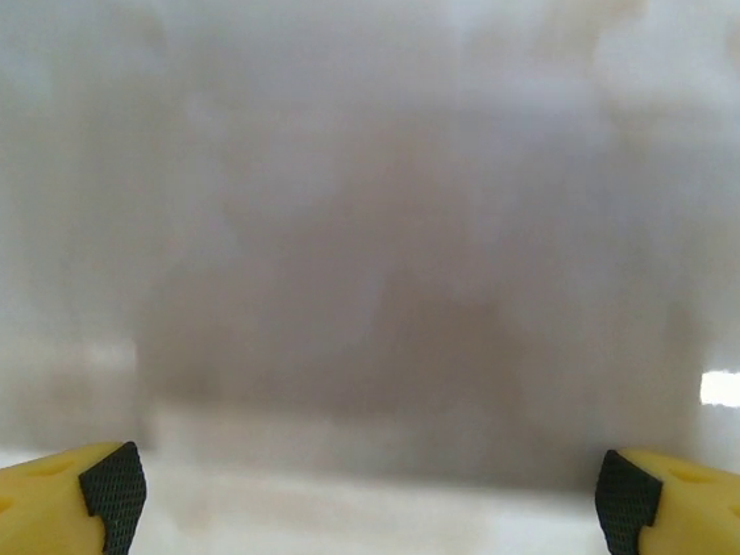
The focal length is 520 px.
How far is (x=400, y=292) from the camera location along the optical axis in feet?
0.284

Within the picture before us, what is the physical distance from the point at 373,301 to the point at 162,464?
55mm

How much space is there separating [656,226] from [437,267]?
34mm

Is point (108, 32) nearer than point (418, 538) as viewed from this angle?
Yes

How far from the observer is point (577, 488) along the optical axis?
0.094m

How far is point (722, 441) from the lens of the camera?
0.292 feet

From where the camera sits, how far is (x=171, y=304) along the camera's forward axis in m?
0.091

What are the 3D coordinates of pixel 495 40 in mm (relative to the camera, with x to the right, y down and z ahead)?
(18, -34, 74)

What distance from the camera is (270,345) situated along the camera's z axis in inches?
3.61

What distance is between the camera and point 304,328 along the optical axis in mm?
90

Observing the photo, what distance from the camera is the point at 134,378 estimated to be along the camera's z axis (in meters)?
0.096

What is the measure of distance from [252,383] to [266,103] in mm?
49

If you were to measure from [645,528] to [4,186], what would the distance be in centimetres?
11.9

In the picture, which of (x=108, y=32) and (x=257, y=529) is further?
(x=257, y=529)

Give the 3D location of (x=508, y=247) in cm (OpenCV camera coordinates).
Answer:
(2.2, -0.5, 8.3)

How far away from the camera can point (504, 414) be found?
91mm

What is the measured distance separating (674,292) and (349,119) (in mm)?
58

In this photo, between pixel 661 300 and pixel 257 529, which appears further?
pixel 257 529

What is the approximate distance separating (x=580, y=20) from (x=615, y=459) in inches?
2.78

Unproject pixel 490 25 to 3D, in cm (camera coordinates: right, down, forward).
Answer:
(1.7, -3.6, 7.3)

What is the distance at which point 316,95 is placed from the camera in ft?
0.257
